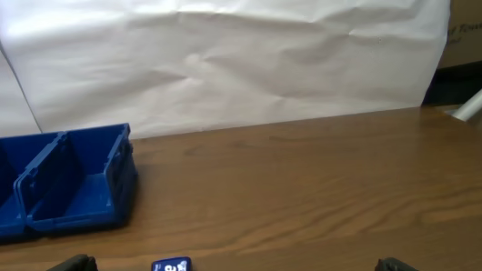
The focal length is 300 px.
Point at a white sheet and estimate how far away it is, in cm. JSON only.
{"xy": [221, 63], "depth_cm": 55.2}
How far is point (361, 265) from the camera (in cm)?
30.2
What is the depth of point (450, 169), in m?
0.443
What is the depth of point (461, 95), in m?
0.799
